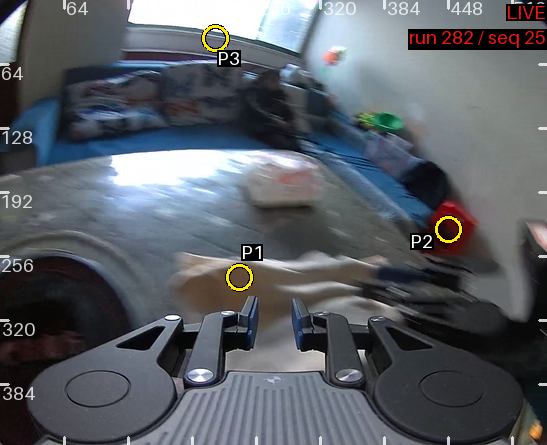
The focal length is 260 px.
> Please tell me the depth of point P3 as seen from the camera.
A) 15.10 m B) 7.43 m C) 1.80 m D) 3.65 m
C
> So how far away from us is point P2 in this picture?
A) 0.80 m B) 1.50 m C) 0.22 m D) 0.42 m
B
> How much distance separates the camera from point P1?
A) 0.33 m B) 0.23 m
B
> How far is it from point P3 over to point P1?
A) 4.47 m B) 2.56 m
B
